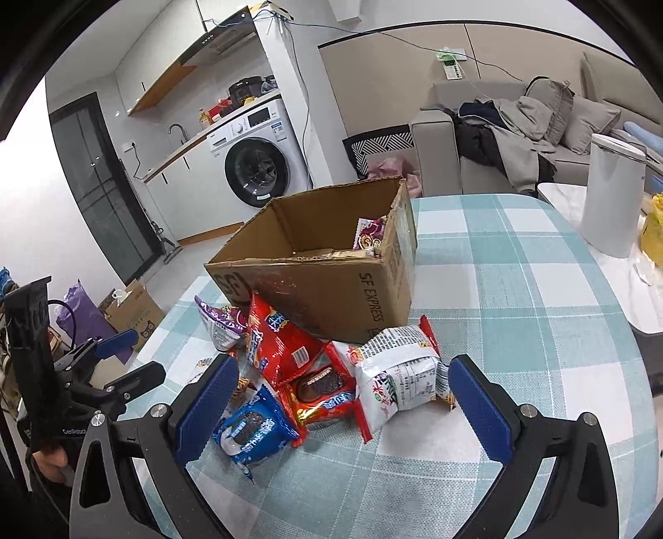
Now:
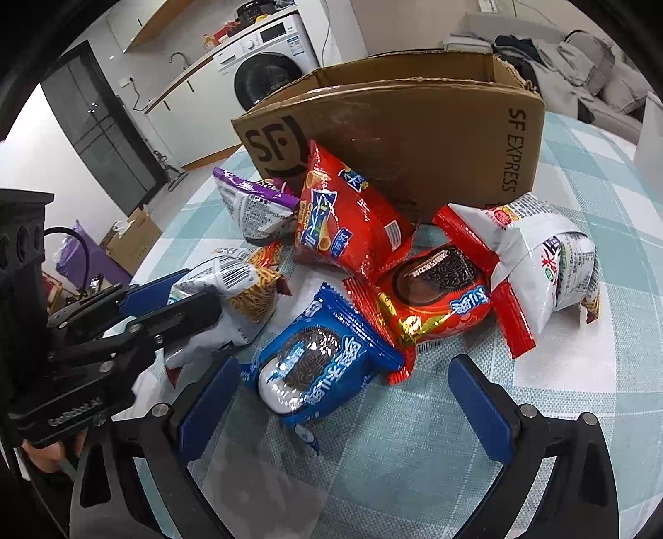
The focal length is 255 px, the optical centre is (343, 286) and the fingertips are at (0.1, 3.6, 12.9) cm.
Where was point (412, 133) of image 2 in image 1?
[306, 290]
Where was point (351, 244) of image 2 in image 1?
[268, 367]
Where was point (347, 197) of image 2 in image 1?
[269, 336]
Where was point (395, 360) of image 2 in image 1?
[294, 433]
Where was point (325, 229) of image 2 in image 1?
[256, 355]
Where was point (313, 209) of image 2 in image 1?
[251, 341]
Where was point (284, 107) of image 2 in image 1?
[233, 267]
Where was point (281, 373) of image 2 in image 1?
[233, 435]
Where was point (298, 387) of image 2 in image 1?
[241, 443]
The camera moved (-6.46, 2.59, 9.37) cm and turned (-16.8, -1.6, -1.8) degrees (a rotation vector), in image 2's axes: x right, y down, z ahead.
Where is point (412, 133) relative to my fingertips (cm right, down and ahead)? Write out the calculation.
Same point in image 1: (306, 290)
Lens distortion: too large to triangulate
Estimated depth ≈ 12.3 cm
Right of the camera ≈ 4.0 cm
Down from the camera ≈ -8.8 cm
From the fingertips = (right, down, depth) − fingertips = (4.0, -8.8, 12.3) − (0.1, 3.6, 12.9) = (3.9, -12.4, -0.6) cm
Between the fingers? no
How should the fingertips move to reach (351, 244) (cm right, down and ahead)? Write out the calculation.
Same point in image 1: (268, 367)
Lens distortion: too large to triangulate
Estimated depth ≈ 12.5 cm
Right of the camera = (x − centre x) × depth / focal length = (351 − 343) × 12.5 / 255 = 0.4 cm
Down from the camera = (y − centre y) × depth / focal length = (244 − 286) × 12.5 / 255 = -2.1 cm
From the fingertips = (right, down, depth) − fingertips = (0.4, -2.1, 12.5) − (0.1, 3.6, 12.9) = (0.3, -5.7, -0.4) cm
Between the fingers? no
